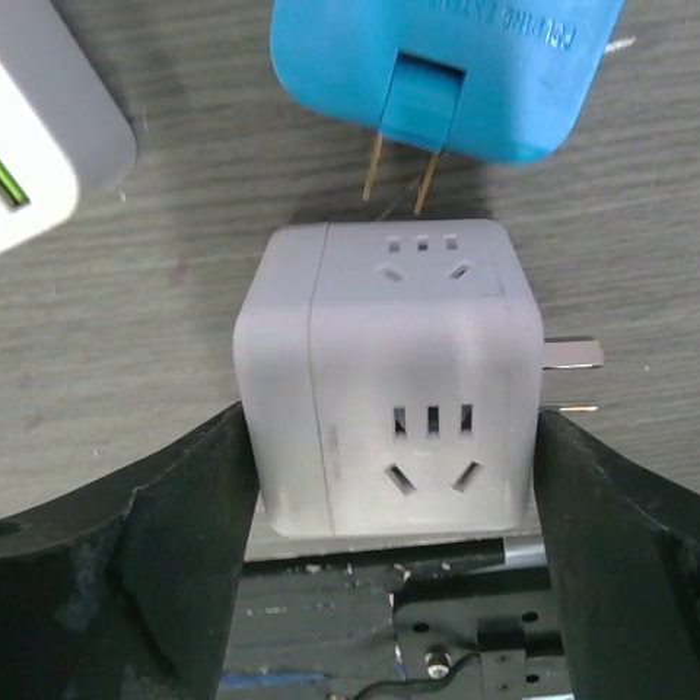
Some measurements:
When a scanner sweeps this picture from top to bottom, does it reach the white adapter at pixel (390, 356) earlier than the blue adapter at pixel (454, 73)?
No
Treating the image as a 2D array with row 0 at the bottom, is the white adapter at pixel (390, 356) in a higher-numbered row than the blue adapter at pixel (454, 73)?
No
